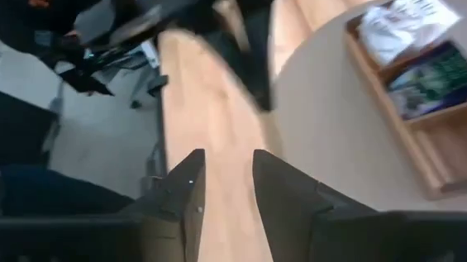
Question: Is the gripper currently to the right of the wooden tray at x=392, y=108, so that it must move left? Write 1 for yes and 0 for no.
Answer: 0

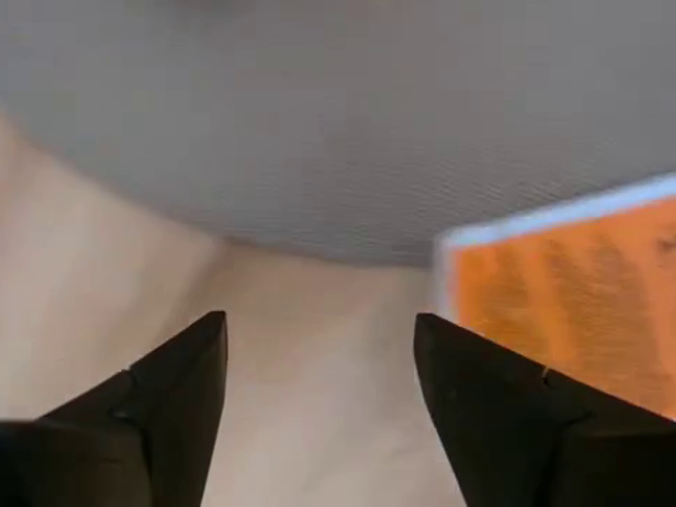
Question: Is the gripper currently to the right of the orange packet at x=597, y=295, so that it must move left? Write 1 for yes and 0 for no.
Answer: 0

